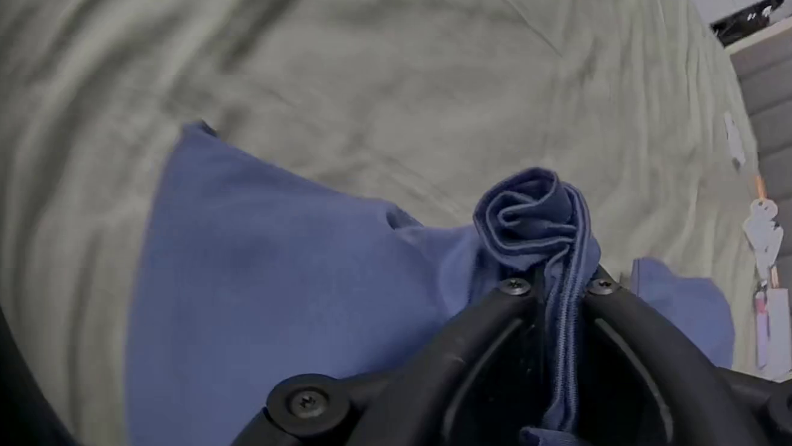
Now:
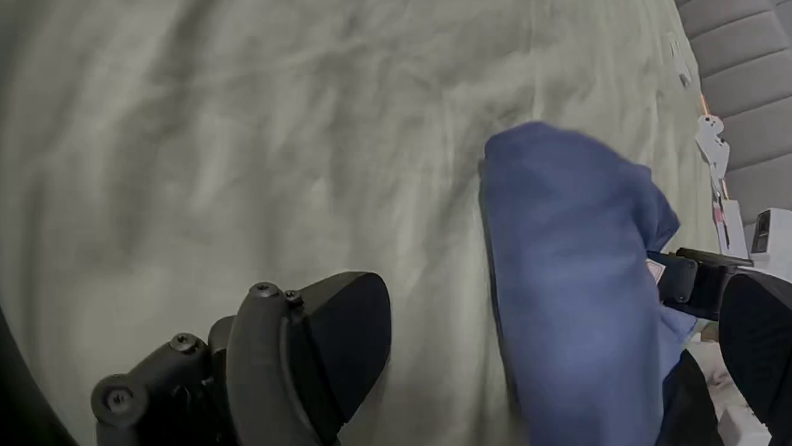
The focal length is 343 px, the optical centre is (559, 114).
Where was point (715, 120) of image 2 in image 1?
[769, 204]
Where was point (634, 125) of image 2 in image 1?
[664, 221]
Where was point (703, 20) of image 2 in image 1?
[769, 94]
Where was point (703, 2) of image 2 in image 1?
[768, 76]
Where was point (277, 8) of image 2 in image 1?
[291, 126]
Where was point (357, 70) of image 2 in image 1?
[356, 184]
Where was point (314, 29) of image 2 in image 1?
[322, 146]
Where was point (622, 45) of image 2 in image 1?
[663, 136]
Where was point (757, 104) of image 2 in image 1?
out of view
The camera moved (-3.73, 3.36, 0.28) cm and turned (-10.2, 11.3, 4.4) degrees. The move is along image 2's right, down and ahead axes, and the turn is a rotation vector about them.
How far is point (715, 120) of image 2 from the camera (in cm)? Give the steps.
In image 1: (769, 204)
Lens distortion: too large to triangulate
Estimated depth ≈ 83.9 cm
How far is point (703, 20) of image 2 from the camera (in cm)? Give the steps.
In image 1: (769, 94)
Lens distortion: too large to triangulate
Estimated depth ≈ 112.0 cm
